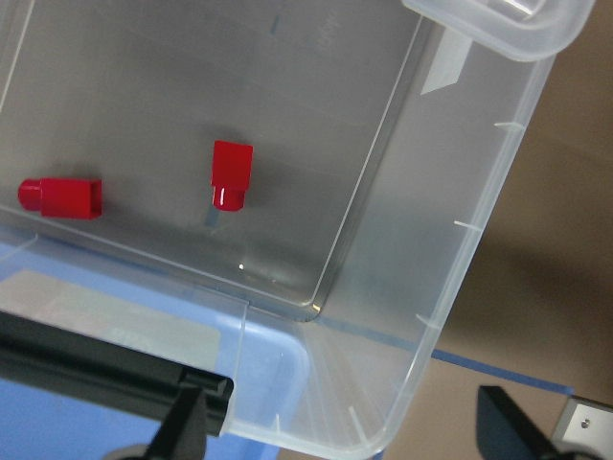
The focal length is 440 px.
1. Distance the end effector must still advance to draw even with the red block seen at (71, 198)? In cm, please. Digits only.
18.7
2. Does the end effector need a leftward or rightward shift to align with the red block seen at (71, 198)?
left
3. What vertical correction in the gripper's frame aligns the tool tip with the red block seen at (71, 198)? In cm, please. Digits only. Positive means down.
-6.3
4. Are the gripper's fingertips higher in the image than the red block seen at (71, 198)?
no
